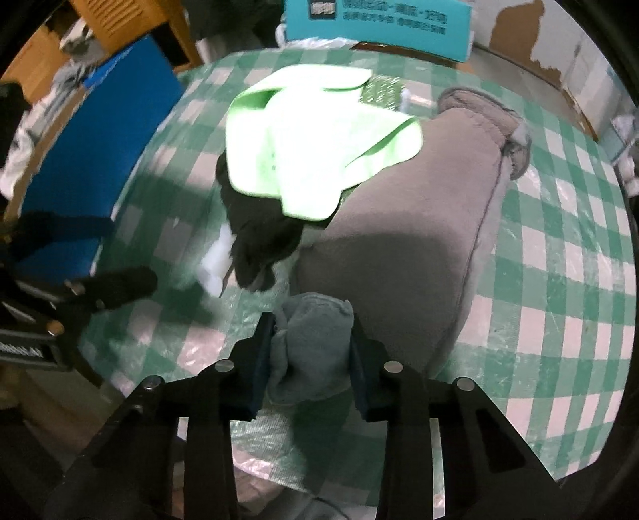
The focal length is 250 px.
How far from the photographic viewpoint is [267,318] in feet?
0.360

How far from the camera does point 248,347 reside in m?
0.090

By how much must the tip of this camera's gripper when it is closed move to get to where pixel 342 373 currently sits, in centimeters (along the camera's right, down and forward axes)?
(1.3, 1.3, -3.0)

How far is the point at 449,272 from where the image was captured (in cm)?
12.2

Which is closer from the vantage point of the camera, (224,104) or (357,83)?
(357,83)

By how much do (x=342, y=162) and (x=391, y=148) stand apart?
1.18 inches

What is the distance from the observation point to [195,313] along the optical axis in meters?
0.161

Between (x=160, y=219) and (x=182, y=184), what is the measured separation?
3.7 cm

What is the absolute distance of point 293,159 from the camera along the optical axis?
0.140m

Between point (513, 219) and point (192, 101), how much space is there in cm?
34.7

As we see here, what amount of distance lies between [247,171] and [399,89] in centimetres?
11.4

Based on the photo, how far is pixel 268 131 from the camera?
0.143 meters

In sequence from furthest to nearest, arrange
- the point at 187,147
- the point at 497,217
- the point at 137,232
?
the point at 187,147 → the point at 137,232 → the point at 497,217

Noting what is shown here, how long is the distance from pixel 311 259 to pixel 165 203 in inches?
5.76

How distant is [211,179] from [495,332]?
256 mm

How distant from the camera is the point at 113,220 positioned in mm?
193

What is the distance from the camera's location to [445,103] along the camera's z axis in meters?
0.130

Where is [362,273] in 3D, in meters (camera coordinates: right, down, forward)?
(0.028, 0.008, 0.129)

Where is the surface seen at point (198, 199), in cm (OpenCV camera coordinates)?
(-9.4, -5.0, 19.0)

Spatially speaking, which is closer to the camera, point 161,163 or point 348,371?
point 348,371

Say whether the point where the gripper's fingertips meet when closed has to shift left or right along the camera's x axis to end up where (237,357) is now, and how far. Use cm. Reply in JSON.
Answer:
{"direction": "left", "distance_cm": 2.8}

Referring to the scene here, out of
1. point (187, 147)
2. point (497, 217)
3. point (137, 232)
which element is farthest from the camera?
point (187, 147)

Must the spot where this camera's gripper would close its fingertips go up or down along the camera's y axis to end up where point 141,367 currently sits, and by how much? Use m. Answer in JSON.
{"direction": "down", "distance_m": 0.047}

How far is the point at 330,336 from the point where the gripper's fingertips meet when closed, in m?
0.031

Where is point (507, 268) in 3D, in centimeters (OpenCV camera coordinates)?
(15.2, 0.8, 14.4)

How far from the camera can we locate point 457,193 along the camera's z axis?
120mm

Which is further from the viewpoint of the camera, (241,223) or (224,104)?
(224,104)
